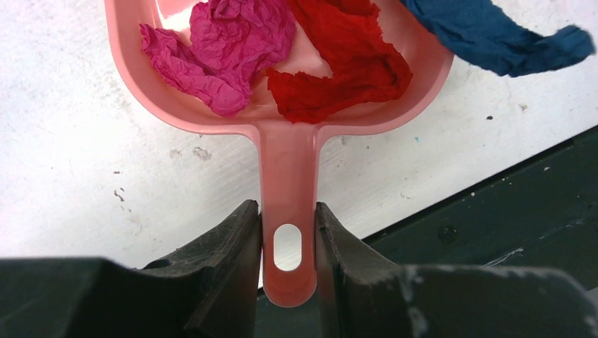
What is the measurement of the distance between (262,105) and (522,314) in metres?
0.13

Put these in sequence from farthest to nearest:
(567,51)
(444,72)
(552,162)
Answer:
(552,162) → (444,72) → (567,51)

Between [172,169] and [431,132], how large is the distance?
0.17 meters

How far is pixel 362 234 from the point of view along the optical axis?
0.23 m

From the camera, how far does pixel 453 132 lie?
0.21 metres

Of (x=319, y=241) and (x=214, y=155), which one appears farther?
(x=214, y=155)

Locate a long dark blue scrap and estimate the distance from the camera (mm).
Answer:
(494, 32), 107 mm

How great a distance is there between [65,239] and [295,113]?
0.19 metres

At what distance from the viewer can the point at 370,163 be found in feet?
0.69

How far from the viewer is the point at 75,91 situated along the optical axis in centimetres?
18.1

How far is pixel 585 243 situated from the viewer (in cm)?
24.1

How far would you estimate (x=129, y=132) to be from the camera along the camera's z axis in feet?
0.62

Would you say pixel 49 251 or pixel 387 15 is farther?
pixel 49 251

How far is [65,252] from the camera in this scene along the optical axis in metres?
0.21

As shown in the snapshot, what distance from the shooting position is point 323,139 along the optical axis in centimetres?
12.8

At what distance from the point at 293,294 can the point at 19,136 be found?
192 millimetres

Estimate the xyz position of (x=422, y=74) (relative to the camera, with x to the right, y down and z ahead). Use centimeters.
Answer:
(5.4, -4.3, 13.2)

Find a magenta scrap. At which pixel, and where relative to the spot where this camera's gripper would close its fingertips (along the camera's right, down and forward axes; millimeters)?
[226, 48], offset (-26, -72, -15)

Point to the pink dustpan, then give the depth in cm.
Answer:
(289, 162), 12.8 cm

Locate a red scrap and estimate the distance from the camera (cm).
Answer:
(339,63), 13.5 cm

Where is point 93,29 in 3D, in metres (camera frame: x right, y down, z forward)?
(-0.117, -0.082, 0.173)
